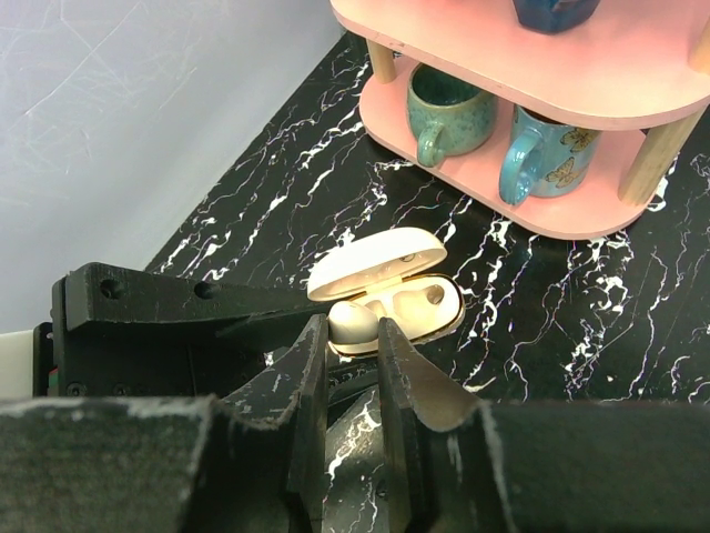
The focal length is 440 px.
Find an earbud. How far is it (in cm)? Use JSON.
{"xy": [351, 321], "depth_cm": 14.6}
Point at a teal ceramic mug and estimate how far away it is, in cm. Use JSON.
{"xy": [452, 113], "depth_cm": 46.0}
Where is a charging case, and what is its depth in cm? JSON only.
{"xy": [373, 272], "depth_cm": 15.6}
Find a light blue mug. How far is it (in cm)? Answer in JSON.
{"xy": [548, 158], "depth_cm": 41.6}
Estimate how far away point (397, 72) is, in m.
0.615
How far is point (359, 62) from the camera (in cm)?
68.8
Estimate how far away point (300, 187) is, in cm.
60.4
